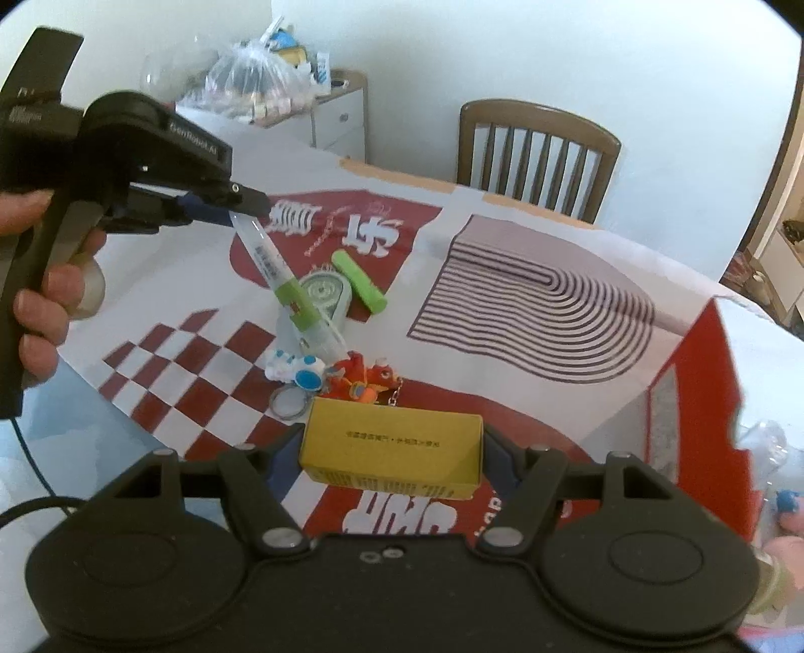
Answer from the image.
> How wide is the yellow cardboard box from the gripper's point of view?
Around 2.9cm, I'd say.
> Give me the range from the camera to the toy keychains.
About 25.3cm from the camera.
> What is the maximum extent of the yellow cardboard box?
Roughly 5.9cm at its longest.
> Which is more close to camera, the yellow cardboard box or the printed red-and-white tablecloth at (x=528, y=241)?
Pretty sure it's the yellow cardboard box.
